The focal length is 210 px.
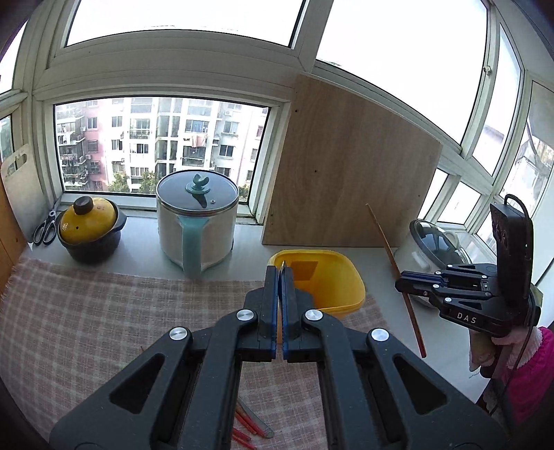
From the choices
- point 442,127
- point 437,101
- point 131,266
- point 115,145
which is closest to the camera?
point 131,266

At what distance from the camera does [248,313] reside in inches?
3.08

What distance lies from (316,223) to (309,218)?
2.9 cm

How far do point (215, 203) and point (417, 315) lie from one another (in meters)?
0.578

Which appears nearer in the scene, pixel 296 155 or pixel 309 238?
pixel 296 155

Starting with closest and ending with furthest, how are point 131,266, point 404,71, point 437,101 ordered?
point 131,266 < point 404,71 < point 437,101

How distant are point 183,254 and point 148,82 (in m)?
0.354

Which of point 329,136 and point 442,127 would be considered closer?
point 329,136

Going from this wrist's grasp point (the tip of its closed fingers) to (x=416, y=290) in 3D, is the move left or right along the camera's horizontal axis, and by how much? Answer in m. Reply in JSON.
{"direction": "right", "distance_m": 0.146}

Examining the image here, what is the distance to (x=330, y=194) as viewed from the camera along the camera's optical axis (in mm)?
516

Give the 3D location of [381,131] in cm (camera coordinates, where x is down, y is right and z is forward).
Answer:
(-22.4, 26.5, 46.7)

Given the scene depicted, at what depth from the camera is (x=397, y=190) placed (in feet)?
1.869

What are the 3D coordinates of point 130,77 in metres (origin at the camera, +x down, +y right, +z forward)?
(-0.292, -0.304, 0.287)

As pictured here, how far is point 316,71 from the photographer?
418 millimetres

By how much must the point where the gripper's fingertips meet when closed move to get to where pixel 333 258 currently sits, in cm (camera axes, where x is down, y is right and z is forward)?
(3.4, 9.6, 22.4)

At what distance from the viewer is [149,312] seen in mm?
301

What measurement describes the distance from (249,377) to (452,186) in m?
1.115

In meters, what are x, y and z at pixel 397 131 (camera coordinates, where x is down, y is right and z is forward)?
(-0.236, 0.324, 0.477)

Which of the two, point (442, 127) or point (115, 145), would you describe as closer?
point (115, 145)

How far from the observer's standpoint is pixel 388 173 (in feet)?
1.745

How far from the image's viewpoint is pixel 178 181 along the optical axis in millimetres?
394

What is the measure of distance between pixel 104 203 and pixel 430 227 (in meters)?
0.901

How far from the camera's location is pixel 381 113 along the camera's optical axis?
442 mm

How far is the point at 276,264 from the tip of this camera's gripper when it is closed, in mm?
185

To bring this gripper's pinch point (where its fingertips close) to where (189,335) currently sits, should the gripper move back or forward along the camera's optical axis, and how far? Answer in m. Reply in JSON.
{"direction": "back", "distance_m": 0.067}

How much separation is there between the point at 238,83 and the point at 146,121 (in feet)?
0.821

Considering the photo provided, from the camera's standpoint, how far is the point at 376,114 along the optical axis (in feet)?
1.448
